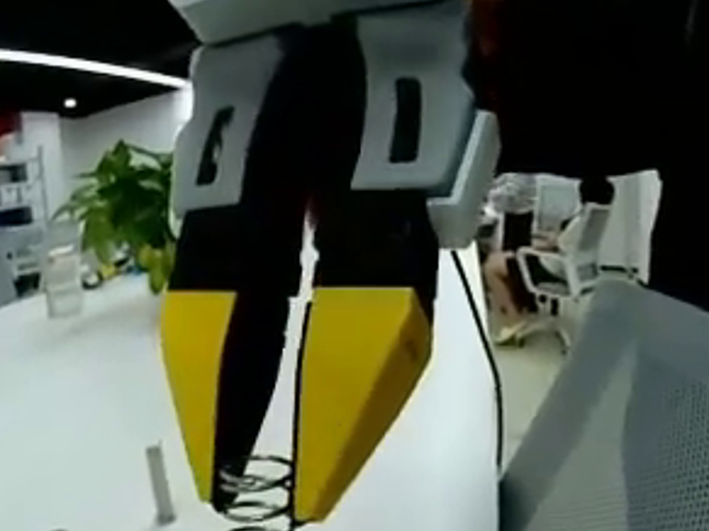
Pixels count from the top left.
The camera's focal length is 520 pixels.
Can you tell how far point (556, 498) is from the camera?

Approximately 0.303 metres.

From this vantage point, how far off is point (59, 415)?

Maybe 0.480 metres.

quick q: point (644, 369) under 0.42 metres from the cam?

yes

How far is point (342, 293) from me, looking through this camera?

Somewhere near 0.100 metres.

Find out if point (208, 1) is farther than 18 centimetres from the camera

no

